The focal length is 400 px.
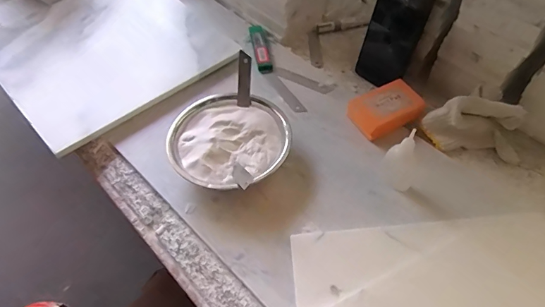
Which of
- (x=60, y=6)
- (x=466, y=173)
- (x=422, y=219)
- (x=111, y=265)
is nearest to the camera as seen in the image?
(x=422, y=219)

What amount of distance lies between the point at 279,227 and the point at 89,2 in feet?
1.777

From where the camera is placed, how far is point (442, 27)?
55.7 cm

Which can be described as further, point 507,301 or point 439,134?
point 439,134

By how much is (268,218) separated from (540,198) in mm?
349

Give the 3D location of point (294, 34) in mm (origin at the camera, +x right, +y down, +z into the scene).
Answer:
(40, -202, 689)

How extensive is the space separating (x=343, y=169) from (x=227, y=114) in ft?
0.575

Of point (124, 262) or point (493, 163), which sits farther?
point (124, 262)

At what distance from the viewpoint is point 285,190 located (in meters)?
0.498

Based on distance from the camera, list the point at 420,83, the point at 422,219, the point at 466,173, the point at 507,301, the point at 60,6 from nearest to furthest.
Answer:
the point at 507,301 < the point at 422,219 < the point at 466,173 < the point at 420,83 < the point at 60,6

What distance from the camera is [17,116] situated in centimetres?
163.2

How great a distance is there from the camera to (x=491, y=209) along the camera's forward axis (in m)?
0.466

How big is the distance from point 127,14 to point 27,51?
16.0 centimetres

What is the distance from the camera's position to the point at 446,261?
1.412ft

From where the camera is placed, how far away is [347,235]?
456 mm

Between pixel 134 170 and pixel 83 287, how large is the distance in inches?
39.33

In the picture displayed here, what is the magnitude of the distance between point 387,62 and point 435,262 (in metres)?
0.313

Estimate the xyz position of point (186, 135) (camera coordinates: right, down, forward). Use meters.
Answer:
(-0.108, -0.023, 0.528)

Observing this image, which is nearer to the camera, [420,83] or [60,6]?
[420,83]

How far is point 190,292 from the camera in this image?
1.503 ft

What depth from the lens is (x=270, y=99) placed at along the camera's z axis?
1.945 ft

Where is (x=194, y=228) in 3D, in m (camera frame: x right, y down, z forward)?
(-0.091, 0.090, 0.489)

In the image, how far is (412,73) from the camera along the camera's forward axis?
628mm
